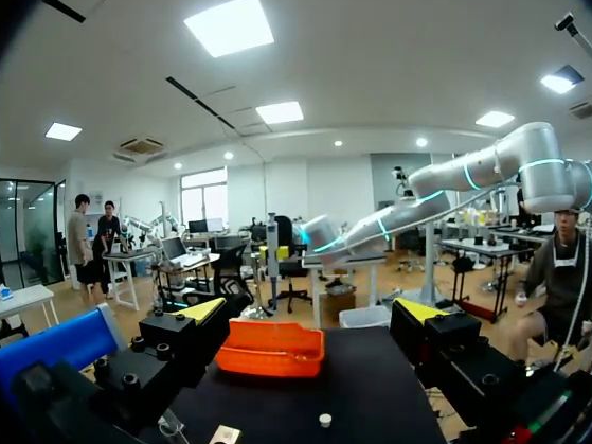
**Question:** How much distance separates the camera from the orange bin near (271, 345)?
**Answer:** The distance between the lens and the orange bin near (271, 345) is 59 cm.

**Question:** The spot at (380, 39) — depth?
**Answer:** The spot at (380, 39) lies at roughly 141 cm from the camera.

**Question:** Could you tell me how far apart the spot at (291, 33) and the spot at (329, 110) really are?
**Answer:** The distance separating the spot at (291, 33) and the spot at (329, 110) is roughly 175 cm.

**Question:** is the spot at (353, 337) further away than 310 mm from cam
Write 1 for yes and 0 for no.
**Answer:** 1

